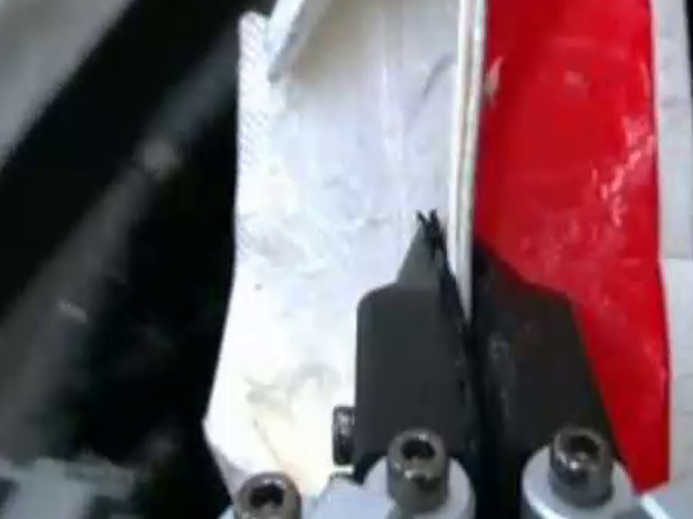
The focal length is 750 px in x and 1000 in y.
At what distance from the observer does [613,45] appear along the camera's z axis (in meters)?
0.147

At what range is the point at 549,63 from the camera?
14.8cm

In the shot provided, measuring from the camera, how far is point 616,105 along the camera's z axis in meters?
0.145

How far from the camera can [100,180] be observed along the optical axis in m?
0.618

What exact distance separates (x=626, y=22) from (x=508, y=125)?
2.9 cm

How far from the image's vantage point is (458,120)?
0.135m

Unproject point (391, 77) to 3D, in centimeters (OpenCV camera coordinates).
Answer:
(0.9, -2.7, 15.1)

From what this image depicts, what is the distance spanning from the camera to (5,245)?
22.45 inches

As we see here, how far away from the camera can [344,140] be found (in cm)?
15.8

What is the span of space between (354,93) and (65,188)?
49.0 centimetres

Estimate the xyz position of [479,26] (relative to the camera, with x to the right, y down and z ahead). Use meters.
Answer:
(0.024, -0.031, 0.134)

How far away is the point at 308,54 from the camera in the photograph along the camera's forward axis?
164 millimetres

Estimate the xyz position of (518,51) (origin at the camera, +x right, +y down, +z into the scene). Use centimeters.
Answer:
(3.4, -3.1, 14.7)

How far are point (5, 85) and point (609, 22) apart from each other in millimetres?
451

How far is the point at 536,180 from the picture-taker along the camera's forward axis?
145mm

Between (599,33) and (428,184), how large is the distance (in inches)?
1.66
